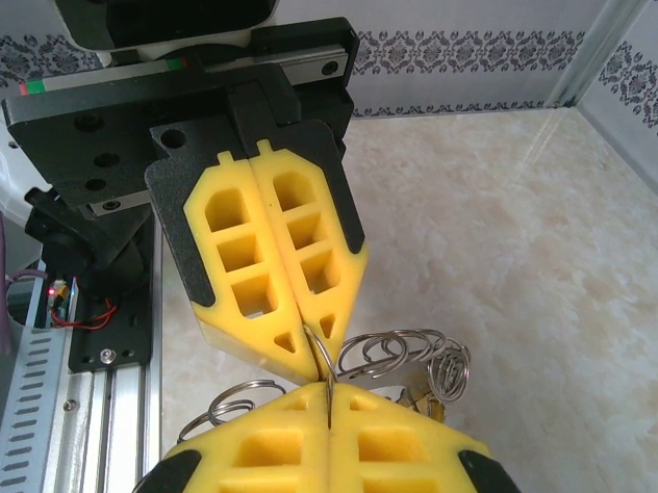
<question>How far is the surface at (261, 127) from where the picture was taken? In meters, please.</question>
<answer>0.113 meters</answer>
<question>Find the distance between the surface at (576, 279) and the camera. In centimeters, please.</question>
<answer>49.9 centimeters</answer>
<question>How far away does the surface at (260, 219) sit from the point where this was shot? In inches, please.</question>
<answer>4.3 inches</answer>
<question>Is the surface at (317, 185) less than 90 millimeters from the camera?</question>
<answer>nope</answer>
